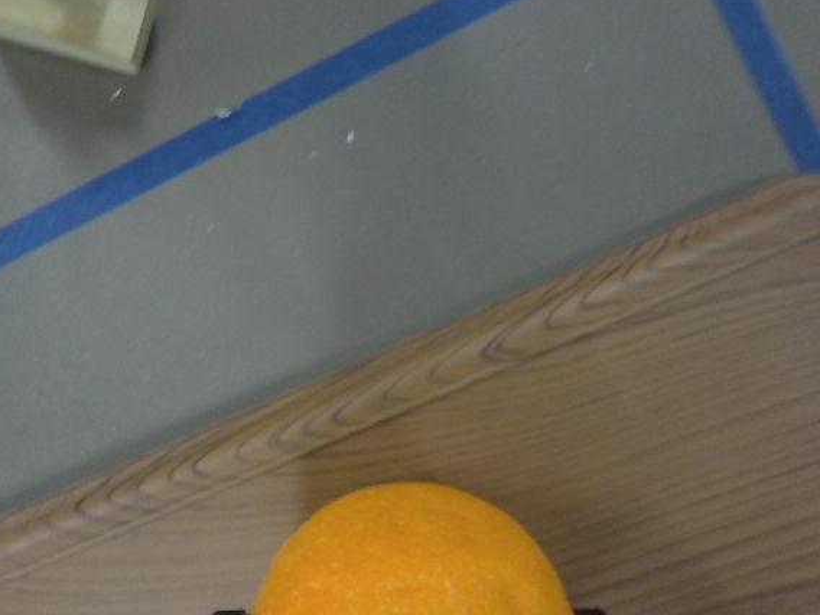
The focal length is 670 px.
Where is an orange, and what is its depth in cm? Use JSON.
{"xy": [402, 549], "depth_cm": 13.7}
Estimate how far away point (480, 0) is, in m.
0.184
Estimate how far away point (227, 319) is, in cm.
19.0
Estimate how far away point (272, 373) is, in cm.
18.9
